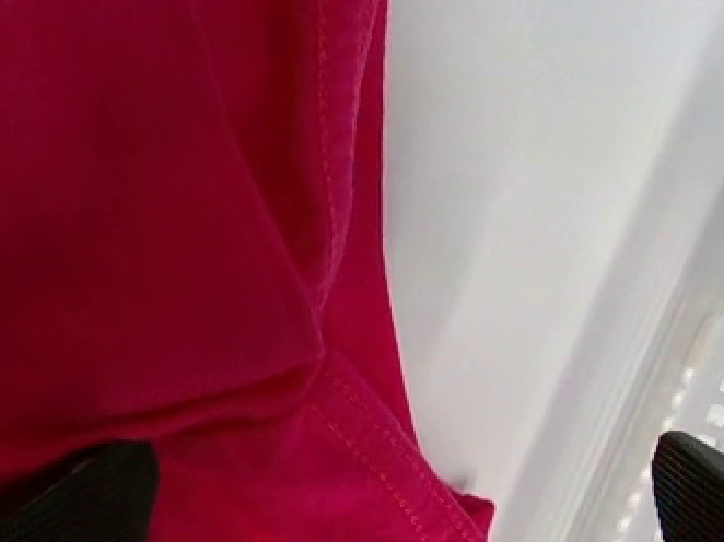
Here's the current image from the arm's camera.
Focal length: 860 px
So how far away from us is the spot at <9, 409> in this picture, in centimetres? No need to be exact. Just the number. 12
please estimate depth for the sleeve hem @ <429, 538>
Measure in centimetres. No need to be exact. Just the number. 16
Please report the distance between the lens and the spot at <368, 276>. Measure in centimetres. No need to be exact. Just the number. 16
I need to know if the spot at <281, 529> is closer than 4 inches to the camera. no
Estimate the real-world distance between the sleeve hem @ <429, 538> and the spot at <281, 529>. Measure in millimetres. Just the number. 31
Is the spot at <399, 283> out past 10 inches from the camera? no
